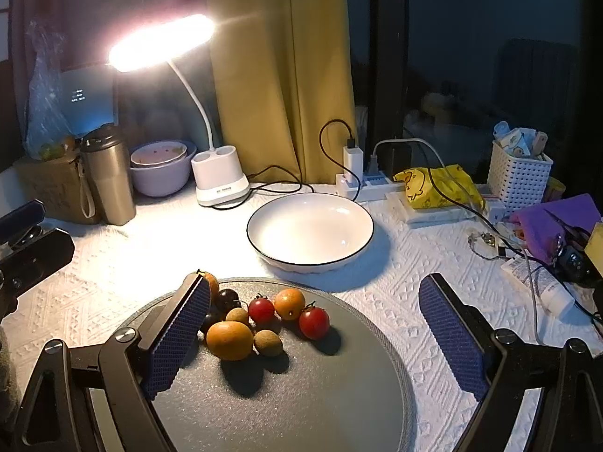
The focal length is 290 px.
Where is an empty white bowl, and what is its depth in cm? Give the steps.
Location: (309, 230)
Endpoints: (246, 232), (373, 232)
Size in pixels = 373 − 246 = 127 px
Real size ≈ 17.6 cm
Depth = focal length × real size ÷ size in pixels = 290 × 17.6 ÷ 127 = 40.2 cm
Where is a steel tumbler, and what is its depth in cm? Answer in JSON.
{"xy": [107, 174], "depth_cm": 38.0}
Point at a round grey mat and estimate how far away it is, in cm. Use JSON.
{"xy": [317, 413], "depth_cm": 19.2}
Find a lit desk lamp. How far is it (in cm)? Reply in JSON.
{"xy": [219, 179], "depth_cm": 53.0}
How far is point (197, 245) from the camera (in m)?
0.40
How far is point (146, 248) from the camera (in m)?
0.38
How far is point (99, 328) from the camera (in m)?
0.24
